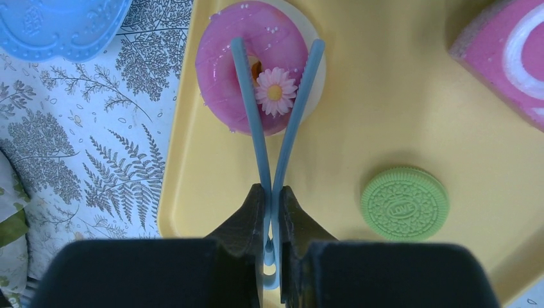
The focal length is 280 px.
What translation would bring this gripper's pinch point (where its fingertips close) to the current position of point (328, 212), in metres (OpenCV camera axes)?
(0.035, 0.017, 0.030)

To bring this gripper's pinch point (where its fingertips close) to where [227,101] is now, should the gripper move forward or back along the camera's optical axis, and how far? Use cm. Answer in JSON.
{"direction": "back", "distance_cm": 1.8}

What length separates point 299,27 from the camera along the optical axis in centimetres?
13.3

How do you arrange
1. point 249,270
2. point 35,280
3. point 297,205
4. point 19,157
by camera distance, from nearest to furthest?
point 249,270 → point 297,205 → point 19,157 → point 35,280

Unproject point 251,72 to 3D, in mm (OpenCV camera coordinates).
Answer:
(-11, -39, 128)

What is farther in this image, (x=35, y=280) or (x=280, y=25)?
(x=35, y=280)

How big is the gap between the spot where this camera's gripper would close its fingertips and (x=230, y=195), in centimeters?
6.7

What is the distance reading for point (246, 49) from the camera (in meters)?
0.123

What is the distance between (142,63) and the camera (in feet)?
0.660

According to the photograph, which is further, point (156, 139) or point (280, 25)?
point (156, 139)

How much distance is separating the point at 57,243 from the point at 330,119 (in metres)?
0.397

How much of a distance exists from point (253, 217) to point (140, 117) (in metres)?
0.169

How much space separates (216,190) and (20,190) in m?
0.285

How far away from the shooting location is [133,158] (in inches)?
9.48

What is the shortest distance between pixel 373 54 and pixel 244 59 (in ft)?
0.219

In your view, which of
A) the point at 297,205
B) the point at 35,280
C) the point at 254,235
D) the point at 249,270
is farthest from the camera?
the point at 35,280

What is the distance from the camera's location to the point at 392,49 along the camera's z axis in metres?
0.134

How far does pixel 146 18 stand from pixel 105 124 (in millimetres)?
105

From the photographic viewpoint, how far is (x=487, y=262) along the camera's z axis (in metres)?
0.150

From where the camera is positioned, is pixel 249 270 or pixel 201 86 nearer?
pixel 249 270

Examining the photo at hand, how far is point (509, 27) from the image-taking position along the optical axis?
90 mm

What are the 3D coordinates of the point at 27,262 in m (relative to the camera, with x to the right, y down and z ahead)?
(-0.363, 0.154, 0.404)

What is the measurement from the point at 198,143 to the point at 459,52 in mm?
161

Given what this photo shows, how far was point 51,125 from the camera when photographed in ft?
0.893

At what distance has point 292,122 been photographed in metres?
0.119

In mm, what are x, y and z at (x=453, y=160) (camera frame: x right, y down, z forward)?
(91, 2, 140)

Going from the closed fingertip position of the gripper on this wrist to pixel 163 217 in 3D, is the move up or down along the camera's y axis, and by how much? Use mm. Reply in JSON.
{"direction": "down", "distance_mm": 33}
